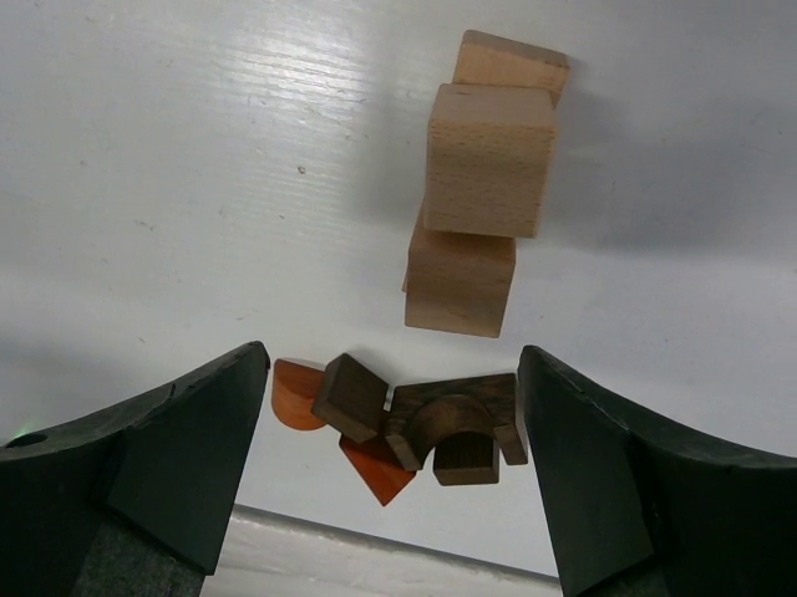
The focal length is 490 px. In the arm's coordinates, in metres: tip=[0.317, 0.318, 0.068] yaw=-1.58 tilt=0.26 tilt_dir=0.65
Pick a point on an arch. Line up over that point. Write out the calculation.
Arch: pixel (455, 423)
Going straight down, the gripper lands at: (418, 259)
Offset right in the image: about 0.020 m
Offset up in the image: about -0.090 m
Image right, in the arm's axes = (cos(yaw), sin(yaw)) = (cos(-1.58), sin(-1.58)) = (-0.009, -1.000)
Image up, in the arm's axes = (-sin(yaw), cos(yaw)) = (1.000, -0.009)
Move = offset right * image right + offset up * image up = 0.020 * (-0.009, -1.000) + (-0.090) * (1.000, -0.009) = (-0.090, -0.019) m
New position = tip + move = (0.317, 0.318) + (-0.090, -0.019) = (0.227, 0.299) m
Length of the move = sqrt((-0.090)^2 + (-0.019)^2) = 0.092 m
Lined up already (within 0.02 m)? 0.092 >= 0.02, so no
